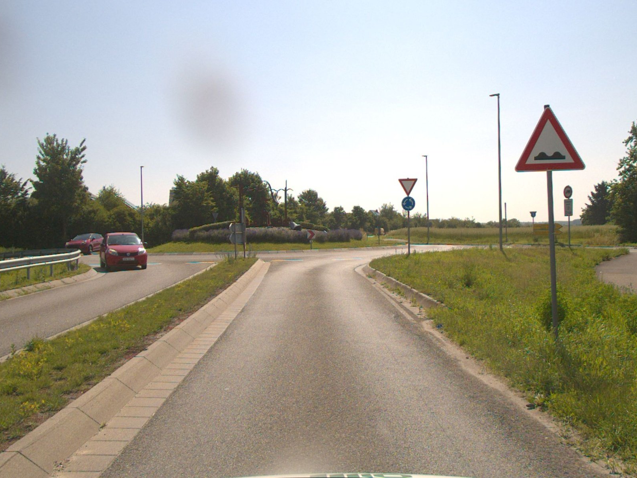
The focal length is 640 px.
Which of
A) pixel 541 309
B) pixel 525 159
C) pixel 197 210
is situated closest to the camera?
pixel 525 159

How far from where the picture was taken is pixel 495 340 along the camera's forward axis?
7.39 metres

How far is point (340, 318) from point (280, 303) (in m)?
2.29

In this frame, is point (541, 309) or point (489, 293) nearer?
point (541, 309)

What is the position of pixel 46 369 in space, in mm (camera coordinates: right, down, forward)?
(-2170, 995, 5169)

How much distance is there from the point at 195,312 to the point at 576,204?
34522mm

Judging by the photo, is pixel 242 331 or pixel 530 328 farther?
pixel 242 331

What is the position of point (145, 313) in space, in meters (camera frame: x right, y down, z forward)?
(-2.36, 0.97, 8.83)

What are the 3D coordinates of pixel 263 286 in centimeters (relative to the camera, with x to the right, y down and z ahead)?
(-140, 117, 1648)

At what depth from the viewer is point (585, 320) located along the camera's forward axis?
8178mm

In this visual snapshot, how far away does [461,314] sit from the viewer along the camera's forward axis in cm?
949

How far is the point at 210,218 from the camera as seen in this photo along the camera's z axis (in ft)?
247

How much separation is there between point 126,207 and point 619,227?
52.5m

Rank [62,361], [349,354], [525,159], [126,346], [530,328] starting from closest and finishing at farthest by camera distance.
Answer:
[62,361], [126,346], [349,354], [530,328], [525,159]

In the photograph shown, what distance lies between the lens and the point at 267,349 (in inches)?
280

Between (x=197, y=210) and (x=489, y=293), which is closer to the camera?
(x=489, y=293)

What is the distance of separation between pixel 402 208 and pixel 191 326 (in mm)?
20181

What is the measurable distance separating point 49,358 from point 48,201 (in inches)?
2373

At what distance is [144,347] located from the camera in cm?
655

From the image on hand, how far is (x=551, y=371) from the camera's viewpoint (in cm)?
555

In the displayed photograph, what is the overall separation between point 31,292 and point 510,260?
775 inches

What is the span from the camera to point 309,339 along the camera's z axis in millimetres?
7739

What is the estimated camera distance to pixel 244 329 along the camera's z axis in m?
8.71
